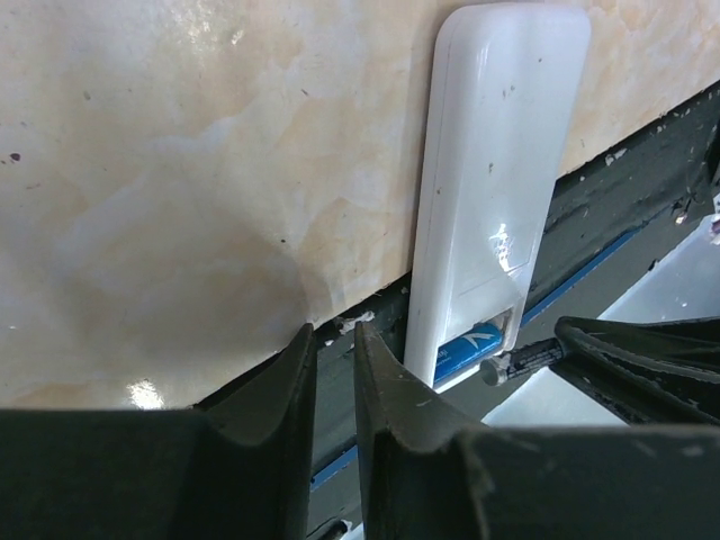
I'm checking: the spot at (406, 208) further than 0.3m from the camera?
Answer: No
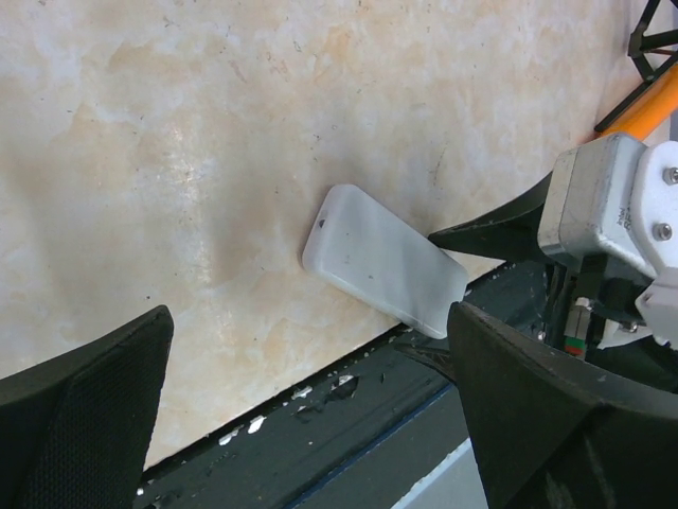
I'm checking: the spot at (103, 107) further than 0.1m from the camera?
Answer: Yes
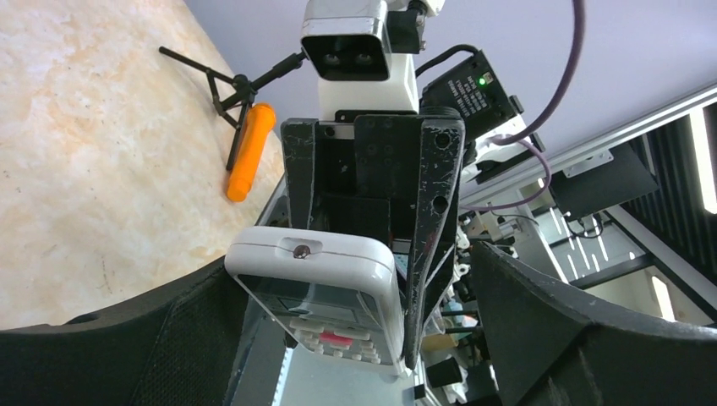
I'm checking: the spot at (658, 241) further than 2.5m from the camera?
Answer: Yes
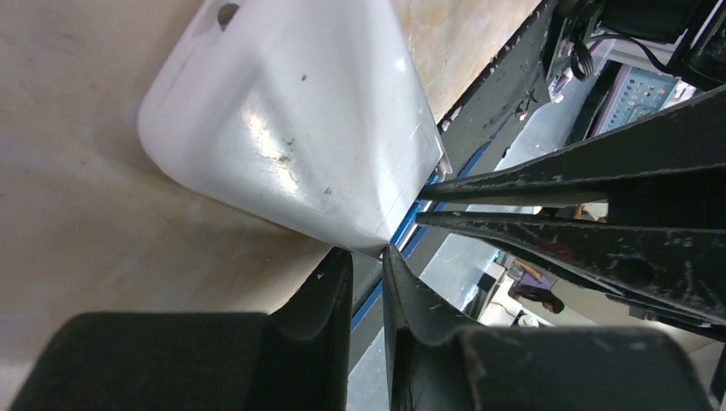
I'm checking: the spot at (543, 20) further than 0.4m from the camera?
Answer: No
